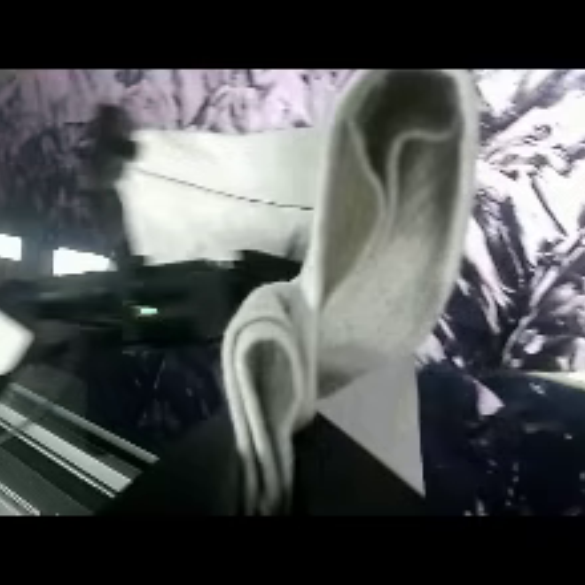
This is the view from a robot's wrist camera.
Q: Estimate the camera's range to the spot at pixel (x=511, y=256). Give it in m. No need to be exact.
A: The range from the camera to the spot at pixel (x=511, y=256) is 0.41 m.
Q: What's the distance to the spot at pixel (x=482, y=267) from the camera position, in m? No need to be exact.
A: The depth of the spot at pixel (x=482, y=267) is 0.43 m.
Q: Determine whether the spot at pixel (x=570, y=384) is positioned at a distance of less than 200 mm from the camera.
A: No.
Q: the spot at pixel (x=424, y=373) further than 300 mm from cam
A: Yes.
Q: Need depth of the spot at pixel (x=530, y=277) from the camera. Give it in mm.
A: The range from the camera to the spot at pixel (x=530, y=277) is 405 mm.
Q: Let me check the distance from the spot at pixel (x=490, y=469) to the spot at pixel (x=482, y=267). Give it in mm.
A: A straight line from the spot at pixel (x=490, y=469) to the spot at pixel (x=482, y=267) would be 140 mm long.
